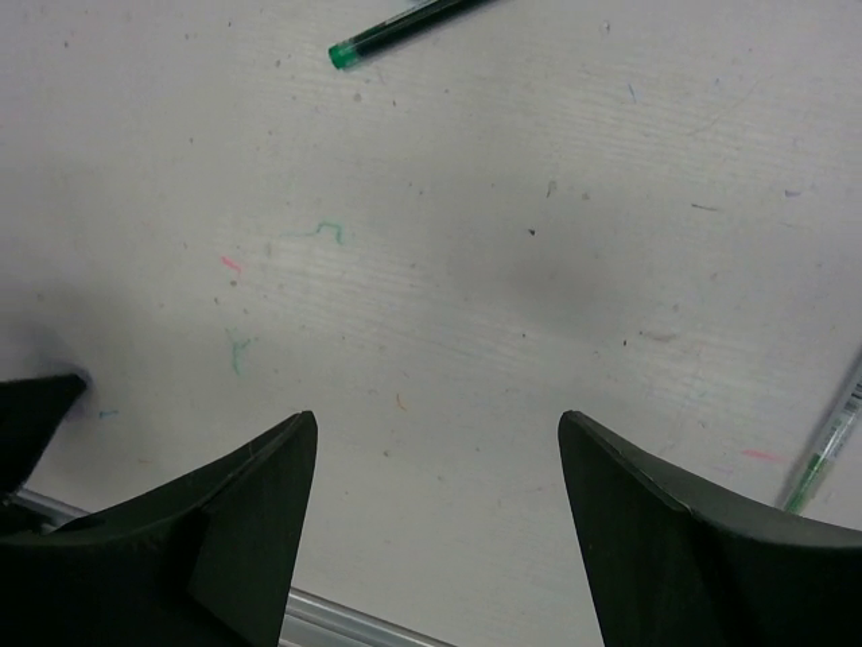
What is the depth gap between the gripper fingertips and the green pen at column 830, row 438, along the approach direction only? Give it in millimetres. Answer in a sentence.
Measured along the approach axis, the fingertips are short of the green pen at column 830, row 438 by 29 millimeters.
The green pen at column 830, row 438 on the left side of the tool? Reply YES or NO.
NO.
